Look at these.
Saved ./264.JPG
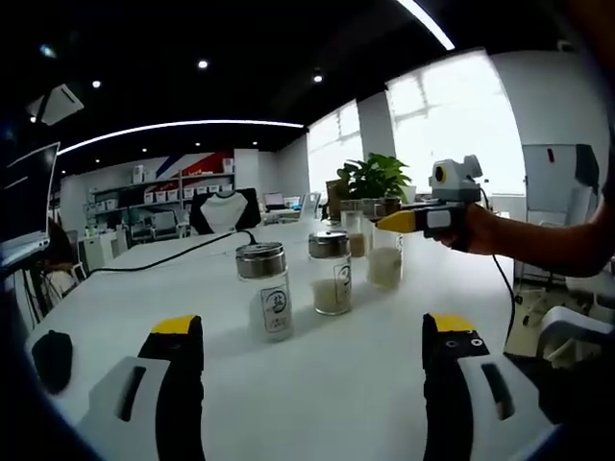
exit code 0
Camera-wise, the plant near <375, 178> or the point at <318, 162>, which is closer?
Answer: The plant near <375, 178>
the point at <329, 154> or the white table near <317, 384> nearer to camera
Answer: The white table near <317, 384>
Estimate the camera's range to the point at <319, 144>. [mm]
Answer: 4067 millimeters
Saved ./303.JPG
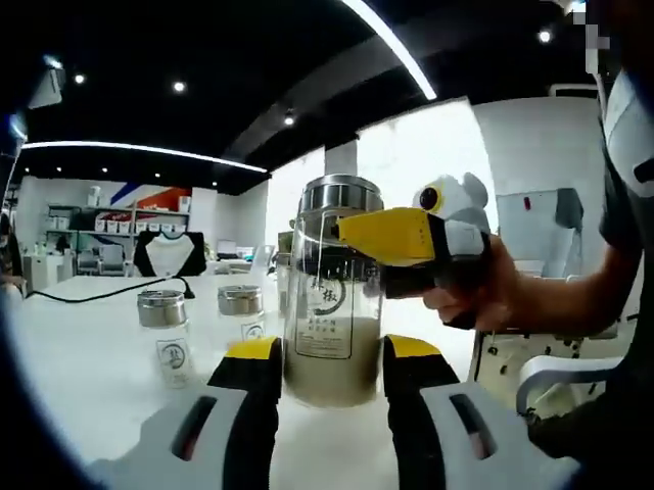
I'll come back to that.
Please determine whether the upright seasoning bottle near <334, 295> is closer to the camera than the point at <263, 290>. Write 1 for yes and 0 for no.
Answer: 1
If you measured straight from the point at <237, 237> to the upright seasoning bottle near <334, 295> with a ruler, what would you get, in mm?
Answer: 5681 millimeters
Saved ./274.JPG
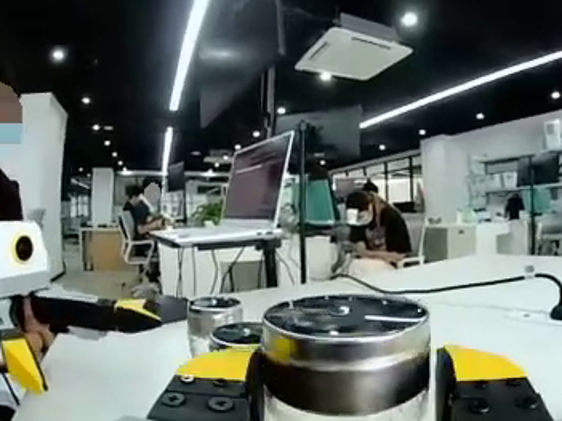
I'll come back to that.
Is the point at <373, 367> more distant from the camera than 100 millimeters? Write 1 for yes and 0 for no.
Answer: 0
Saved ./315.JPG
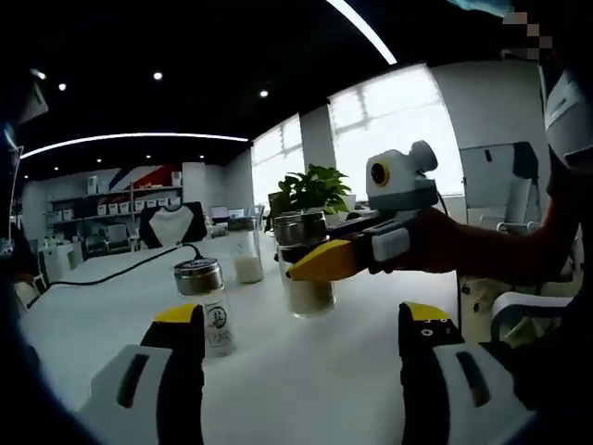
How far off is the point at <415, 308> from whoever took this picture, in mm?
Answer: 92 millimeters
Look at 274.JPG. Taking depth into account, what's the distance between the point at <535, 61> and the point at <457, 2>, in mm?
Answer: 1164 millimeters
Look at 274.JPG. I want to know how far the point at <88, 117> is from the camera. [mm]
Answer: 5487 millimeters
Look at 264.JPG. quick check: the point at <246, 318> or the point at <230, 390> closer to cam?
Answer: The point at <230, 390>
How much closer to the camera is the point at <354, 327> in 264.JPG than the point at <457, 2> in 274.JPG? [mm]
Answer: 2367 millimeters
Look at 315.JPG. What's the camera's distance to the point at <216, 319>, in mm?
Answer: 140 millimeters
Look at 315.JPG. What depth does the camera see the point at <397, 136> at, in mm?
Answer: 2115 millimeters
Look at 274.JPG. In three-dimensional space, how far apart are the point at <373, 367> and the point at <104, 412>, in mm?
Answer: 256 millimeters
